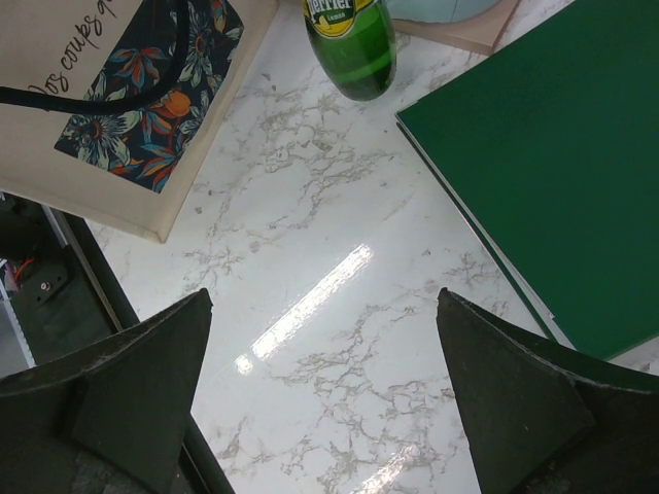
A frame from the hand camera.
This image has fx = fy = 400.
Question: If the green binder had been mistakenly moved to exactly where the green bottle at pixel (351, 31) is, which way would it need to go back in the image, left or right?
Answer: Right.

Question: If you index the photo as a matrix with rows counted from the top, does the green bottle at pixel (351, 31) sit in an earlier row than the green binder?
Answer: Yes.

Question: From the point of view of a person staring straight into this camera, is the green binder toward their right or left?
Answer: Left.

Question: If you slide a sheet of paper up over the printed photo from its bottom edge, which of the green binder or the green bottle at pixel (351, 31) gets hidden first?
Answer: The green binder.

